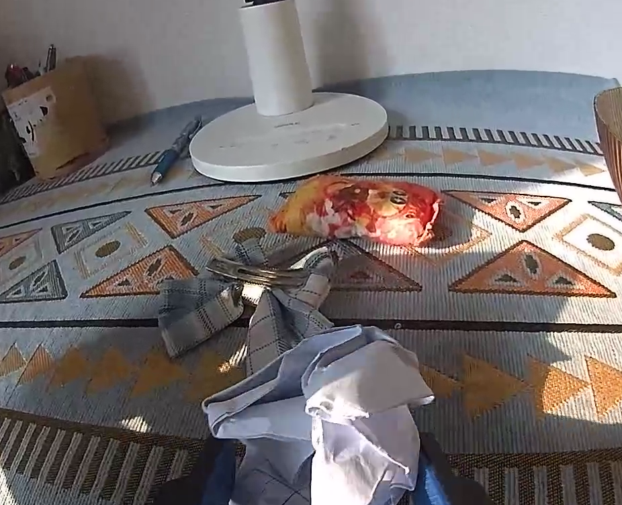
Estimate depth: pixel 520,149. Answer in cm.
approx. 28.5cm

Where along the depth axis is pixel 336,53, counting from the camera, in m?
approx. 0.376m

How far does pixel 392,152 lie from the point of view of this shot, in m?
approx. 0.293m

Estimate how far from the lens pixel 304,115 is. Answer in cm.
approx. 33.3cm

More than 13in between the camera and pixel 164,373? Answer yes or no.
no

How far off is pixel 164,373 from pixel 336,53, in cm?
approx. 33.9cm

